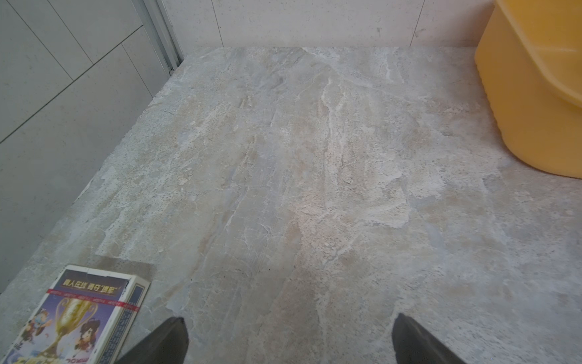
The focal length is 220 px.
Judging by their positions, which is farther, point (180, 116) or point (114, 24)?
point (114, 24)

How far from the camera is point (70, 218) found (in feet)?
0.68

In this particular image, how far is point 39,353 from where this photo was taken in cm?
12.6

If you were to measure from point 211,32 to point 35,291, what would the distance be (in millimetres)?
390

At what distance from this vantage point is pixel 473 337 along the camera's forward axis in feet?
0.43

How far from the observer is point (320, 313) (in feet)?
0.47

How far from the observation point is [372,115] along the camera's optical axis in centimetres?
26.1

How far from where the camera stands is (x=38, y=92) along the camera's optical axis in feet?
0.78

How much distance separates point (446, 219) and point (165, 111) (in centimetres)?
33.5

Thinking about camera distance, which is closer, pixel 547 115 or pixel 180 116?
pixel 547 115

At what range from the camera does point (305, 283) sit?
0.512ft

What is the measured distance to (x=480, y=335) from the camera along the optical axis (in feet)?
0.43

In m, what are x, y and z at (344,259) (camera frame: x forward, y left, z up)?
(0.165, -0.040, -0.055)

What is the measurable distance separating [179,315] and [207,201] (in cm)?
8.9

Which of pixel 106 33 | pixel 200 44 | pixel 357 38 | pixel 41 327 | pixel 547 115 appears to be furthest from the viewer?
pixel 200 44

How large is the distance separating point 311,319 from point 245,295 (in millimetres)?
49

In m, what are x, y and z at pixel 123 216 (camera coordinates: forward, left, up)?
(0.202, 0.153, -0.030)
